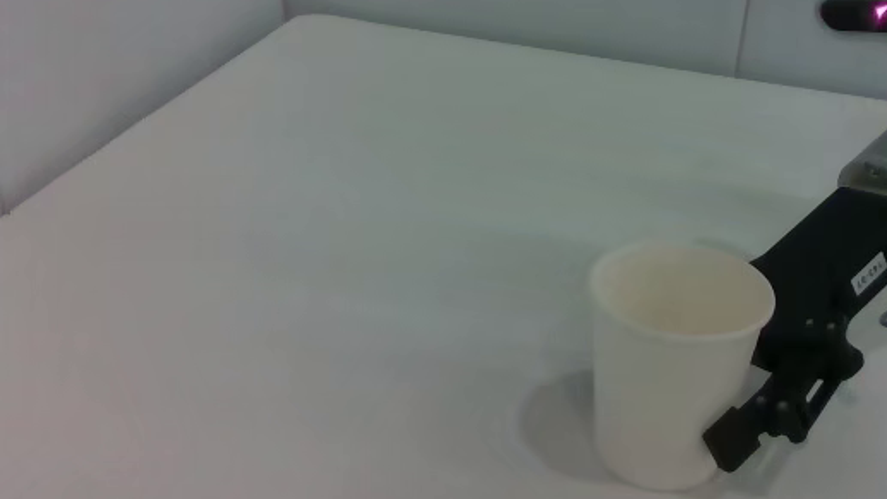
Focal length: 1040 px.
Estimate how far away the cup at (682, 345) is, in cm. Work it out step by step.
Actual size ≈ 9.8 cm
Edge pixels: (682, 246), (682, 487)
Size in pixels = 487 − 246 = 241 px
Distance = focal length × actual size ÷ size in pixels = 1040 × 9.8 ÷ 241 = 42.3 cm
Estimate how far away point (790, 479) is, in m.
0.435
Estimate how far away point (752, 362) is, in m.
0.430
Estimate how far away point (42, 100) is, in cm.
60.8
